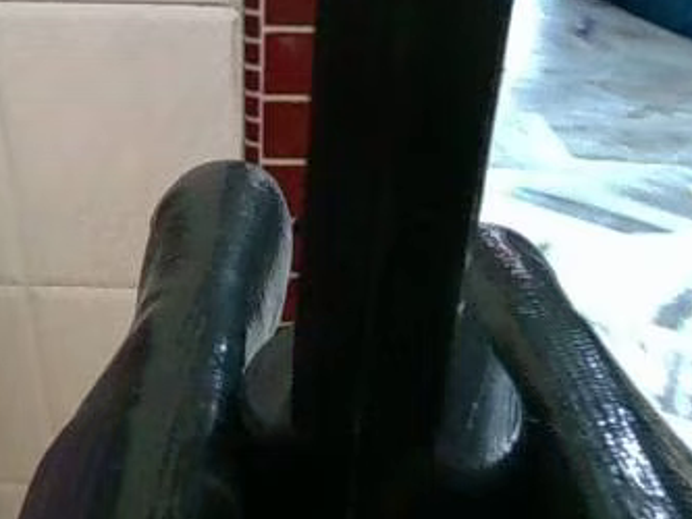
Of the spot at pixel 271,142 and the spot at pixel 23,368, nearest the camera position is the spot at pixel 271,142.
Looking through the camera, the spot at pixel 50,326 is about 64cm away.
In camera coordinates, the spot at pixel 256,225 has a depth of 9cm.
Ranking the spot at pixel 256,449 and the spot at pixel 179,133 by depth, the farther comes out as the spot at pixel 179,133.
